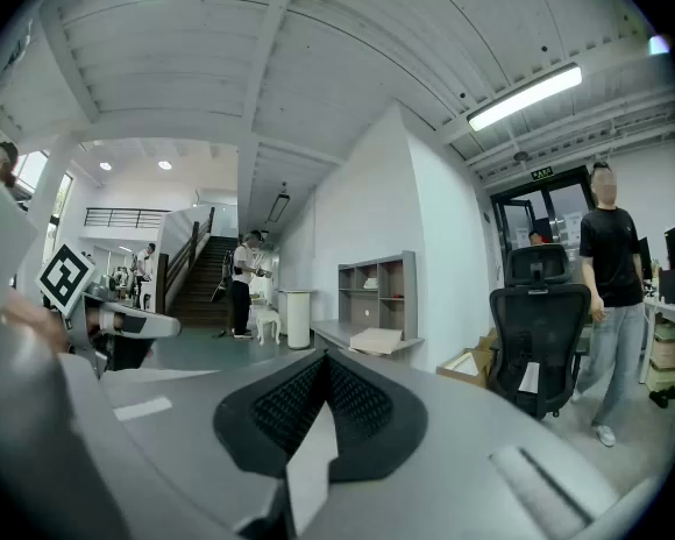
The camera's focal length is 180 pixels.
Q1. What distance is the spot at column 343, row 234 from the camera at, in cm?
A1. 206.3cm.

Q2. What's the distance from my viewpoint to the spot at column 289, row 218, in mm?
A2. 4190mm.

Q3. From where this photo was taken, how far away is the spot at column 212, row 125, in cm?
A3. 132.6cm.

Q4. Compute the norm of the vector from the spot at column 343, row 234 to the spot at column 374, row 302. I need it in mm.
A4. 903mm.

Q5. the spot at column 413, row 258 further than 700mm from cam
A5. Yes.

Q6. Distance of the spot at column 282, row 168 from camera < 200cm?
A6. No.

